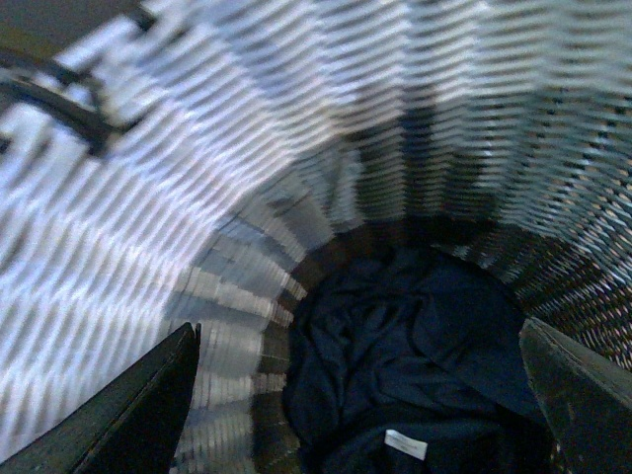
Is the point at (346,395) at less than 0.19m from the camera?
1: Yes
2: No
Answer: 2
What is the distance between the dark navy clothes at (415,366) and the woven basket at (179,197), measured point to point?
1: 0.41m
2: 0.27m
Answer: 2
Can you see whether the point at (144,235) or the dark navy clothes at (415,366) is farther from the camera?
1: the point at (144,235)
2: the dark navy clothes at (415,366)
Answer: 2
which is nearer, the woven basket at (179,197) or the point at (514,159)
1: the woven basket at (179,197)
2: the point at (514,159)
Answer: 1
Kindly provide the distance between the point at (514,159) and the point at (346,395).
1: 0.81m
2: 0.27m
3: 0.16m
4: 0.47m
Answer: 2
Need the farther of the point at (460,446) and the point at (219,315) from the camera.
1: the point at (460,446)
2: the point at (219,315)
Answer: 1
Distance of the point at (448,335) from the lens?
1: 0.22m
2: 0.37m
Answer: 2
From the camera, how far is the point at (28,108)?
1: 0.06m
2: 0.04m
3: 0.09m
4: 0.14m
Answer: 4
